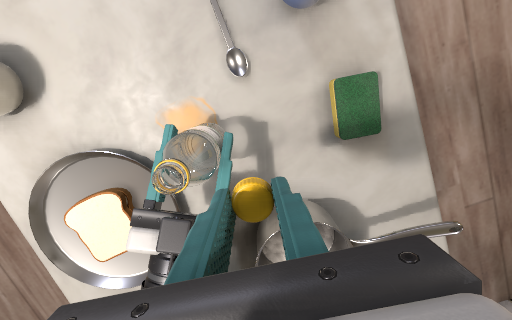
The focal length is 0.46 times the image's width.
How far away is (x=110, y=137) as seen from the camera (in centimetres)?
41.2

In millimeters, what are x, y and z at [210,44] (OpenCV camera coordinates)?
(-70, -179, 379)

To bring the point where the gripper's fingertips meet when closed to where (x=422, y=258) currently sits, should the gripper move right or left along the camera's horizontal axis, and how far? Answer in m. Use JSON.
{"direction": "right", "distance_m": 0.043}

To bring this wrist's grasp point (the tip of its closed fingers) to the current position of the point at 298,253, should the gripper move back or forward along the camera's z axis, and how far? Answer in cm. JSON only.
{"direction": "back", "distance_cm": 9.4}

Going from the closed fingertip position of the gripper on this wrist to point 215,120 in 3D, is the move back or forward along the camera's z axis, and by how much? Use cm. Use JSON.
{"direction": "forward", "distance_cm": 22.3}

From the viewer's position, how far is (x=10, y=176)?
0.426m

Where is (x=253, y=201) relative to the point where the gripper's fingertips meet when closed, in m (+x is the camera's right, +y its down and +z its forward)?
(0.000, 0.001, -0.012)

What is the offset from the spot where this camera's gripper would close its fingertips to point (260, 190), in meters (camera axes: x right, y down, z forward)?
(0.005, -0.007, -0.014)

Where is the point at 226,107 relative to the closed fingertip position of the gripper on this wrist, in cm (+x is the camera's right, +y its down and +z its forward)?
(-4.6, -11.4, 21.8)

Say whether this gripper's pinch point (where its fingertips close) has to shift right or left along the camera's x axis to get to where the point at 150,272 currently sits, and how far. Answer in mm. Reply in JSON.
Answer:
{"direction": "left", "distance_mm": 114}

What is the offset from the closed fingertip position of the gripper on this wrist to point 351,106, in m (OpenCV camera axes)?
(0.147, -0.109, 0.189)

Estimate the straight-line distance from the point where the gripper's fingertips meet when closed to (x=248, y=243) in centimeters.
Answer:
30.7

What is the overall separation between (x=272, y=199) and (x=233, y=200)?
0.090 ft

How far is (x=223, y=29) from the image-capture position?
0.368 metres

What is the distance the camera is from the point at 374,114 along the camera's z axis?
1.232 feet

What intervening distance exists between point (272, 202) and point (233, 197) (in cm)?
2.8

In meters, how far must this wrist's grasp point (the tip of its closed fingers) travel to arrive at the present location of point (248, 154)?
0.241

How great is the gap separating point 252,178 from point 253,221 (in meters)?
0.031

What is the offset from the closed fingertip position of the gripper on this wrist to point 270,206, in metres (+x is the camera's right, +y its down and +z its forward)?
(0.012, 0.005, -0.011)

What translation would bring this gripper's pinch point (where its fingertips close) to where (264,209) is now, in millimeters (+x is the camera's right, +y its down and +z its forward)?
(8, 7, -10)
